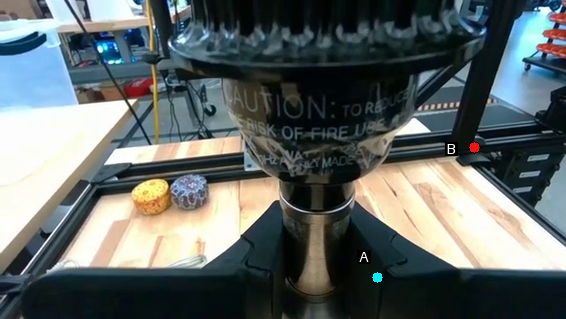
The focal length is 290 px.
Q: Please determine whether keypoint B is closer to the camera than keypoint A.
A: No
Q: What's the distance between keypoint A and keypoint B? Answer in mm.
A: 481 mm
